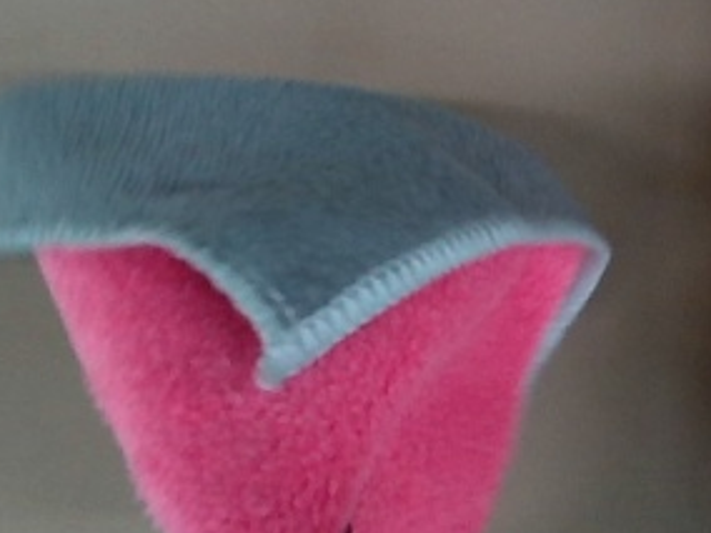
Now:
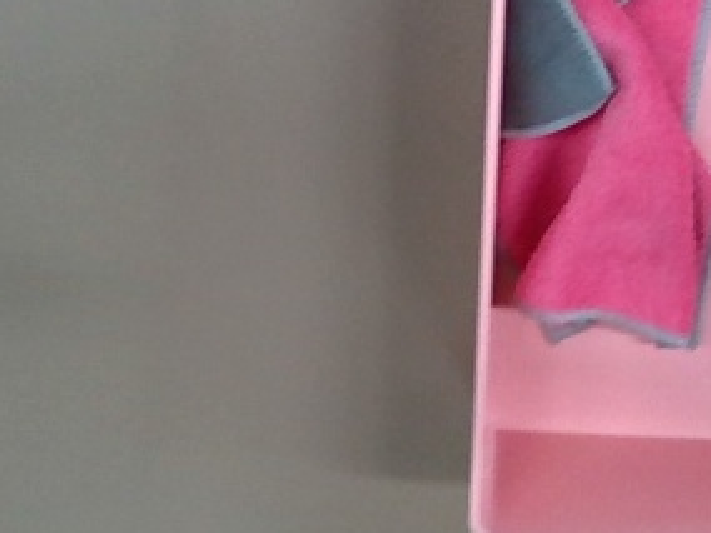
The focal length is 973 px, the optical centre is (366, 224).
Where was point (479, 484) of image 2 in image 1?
out of view
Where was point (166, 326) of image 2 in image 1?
hidden
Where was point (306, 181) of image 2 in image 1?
hidden
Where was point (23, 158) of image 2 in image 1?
hidden
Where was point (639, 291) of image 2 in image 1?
out of view
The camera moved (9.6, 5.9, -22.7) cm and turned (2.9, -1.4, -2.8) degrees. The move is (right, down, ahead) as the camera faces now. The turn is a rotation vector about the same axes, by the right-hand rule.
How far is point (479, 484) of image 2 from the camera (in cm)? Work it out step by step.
In image 1: out of view, so can't triangulate
Estimated depth ≈ 44.8 cm
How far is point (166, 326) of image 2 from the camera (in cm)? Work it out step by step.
In image 1: hidden, so can't triangulate
Estimated depth ≈ 54.8 cm
